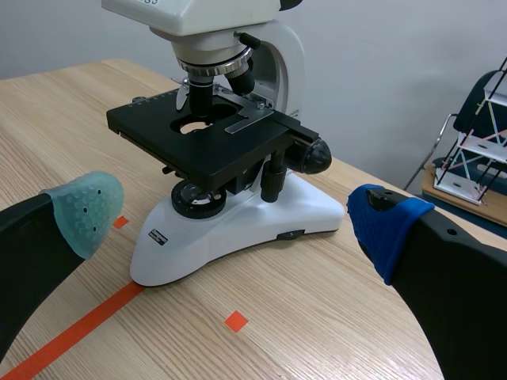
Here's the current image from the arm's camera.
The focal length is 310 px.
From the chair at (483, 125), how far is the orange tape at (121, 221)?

Close to 1194 millimeters.

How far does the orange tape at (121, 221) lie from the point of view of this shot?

Maybe 436 millimeters.

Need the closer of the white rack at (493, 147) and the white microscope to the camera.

That's the white microscope.

